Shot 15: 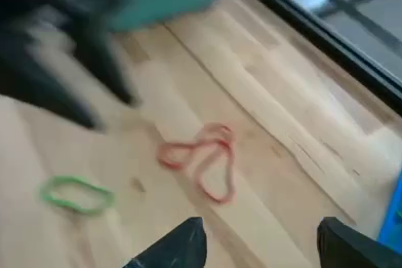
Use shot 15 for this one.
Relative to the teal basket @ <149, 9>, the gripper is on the right.
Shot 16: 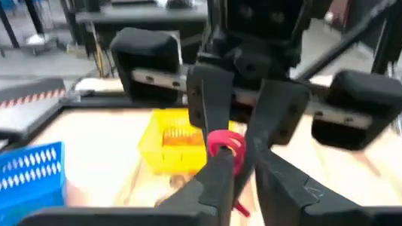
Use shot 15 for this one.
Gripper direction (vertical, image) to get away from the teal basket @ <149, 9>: down.
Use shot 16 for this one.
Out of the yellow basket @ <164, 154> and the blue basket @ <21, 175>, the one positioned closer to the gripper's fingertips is the yellow basket.
